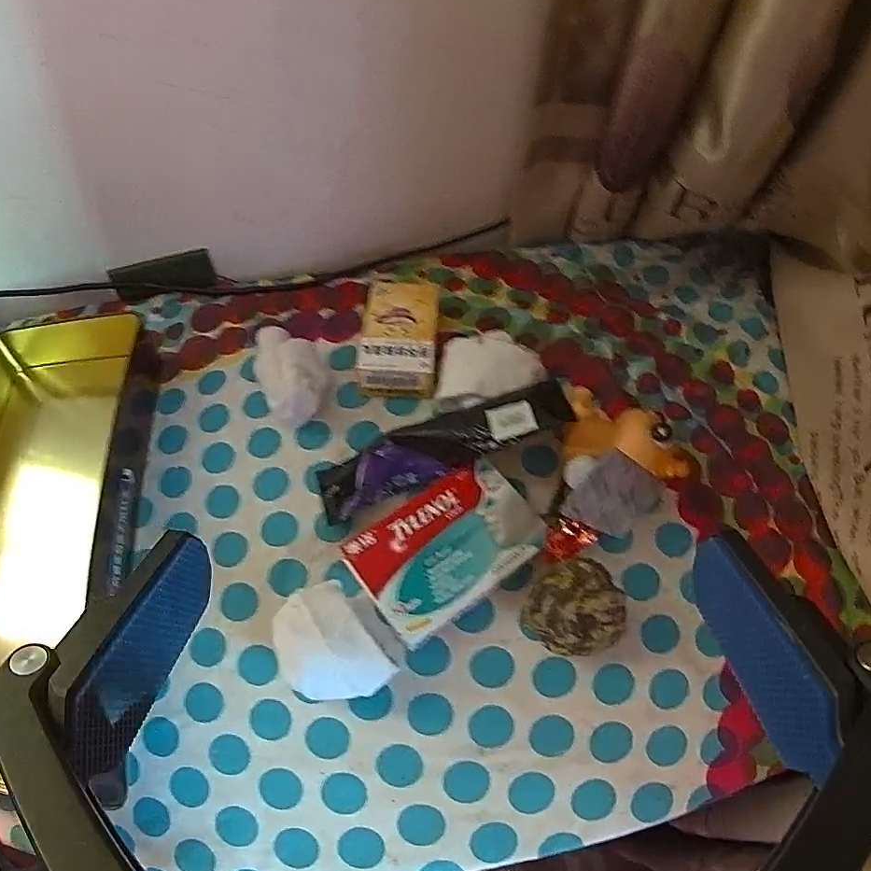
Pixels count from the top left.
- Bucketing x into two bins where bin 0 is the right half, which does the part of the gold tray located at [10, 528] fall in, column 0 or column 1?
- column 1
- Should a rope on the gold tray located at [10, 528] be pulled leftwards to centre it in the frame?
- no
